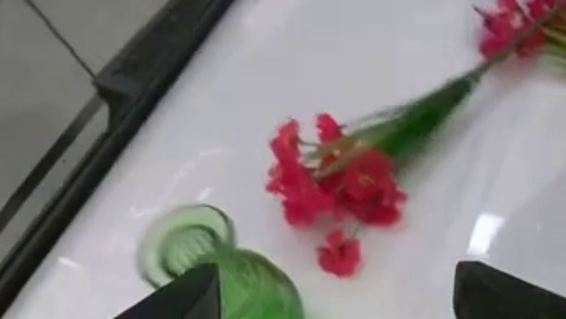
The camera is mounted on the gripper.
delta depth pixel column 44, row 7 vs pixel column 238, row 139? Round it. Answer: 205 centimeters
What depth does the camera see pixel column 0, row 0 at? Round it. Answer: 274 centimeters
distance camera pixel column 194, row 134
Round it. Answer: 51 centimeters
